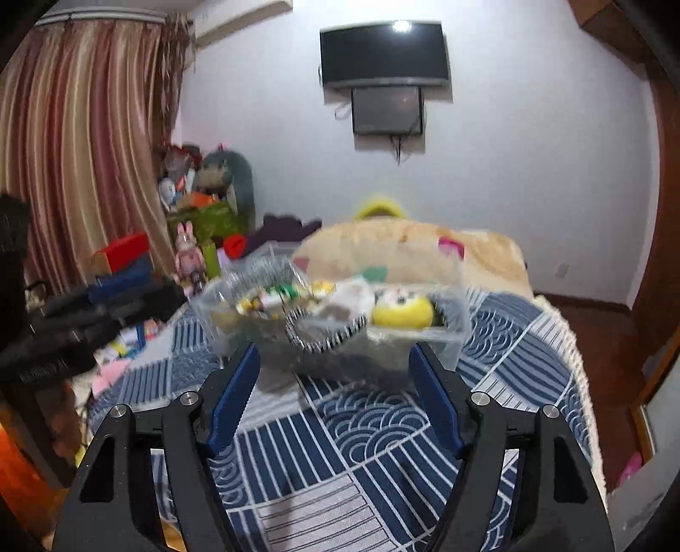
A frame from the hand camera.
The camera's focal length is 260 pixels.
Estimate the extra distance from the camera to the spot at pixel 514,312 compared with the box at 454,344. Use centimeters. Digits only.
7.9
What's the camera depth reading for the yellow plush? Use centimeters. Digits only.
19.0
